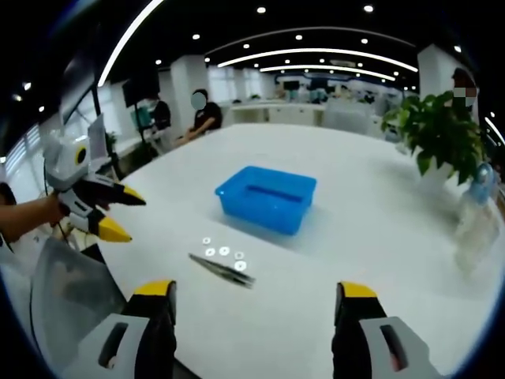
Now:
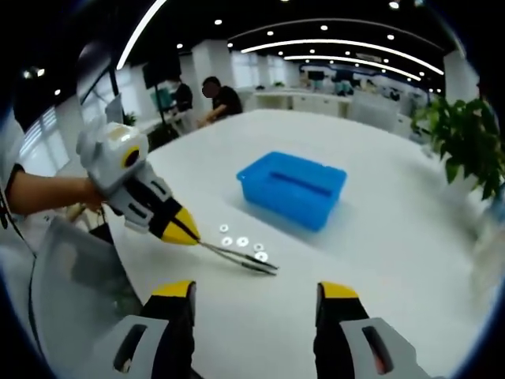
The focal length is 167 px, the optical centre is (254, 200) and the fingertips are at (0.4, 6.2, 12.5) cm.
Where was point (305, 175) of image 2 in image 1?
[279, 186]
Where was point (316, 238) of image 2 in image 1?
[292, 242]
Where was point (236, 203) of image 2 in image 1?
[216, 217]
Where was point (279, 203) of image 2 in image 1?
[255, 213]
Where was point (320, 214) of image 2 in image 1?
[294, 220]
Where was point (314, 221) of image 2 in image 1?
[288, 227]
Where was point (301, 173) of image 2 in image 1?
[275, 184]
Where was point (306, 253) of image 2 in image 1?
[285, 256]
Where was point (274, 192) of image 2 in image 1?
[251, 204]
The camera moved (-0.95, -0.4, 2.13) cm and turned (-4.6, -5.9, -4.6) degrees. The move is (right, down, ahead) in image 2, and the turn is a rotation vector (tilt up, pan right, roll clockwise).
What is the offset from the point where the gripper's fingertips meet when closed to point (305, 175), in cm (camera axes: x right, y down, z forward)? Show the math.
In image 1: (279, 186)
Lens distortion: small
Without the rotation = (279, 186) rotated by (4.6, 5.9, 4.6) degrees = (299, 175)
Parallax in x = 299 − 305 = -6 px, too small to triangulate
Depth by eye ≈ 32.5 cm
Right of the camera ≈ 10.3 cm
Down from the camera ≈ -5.0 cm
Offset = (right, down, depth) − fingertips = (10.3, -5.0, 32.5) − (0.4, 6.2, 12.5) = (9.9, -11.2, 20.0) cm
If I closed now, would that point be between the fingertips? no
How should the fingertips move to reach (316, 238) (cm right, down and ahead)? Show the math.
In image 1: (292, 242)
Lens distortion: small
Without the rotation = (292, 242) rotated by (4.6, 5.9, 4.6) degrees = (307, 233)
Parallax in x = 307 − 316 = -9 px, too small to triangulate
Depth by eye ≈ 23.7 cm
Right of the camera ≈ 9.4 cm
Down from the camera ≈ 5.8 cm
Offset = (right, down, depth) − fingertips = (9.4, 5.8, 23.7) − (0.4, 6.2, 12.5) = (9.0, -0.4, 11.2) cm
If I closed now, would that point be between the fingertips? no
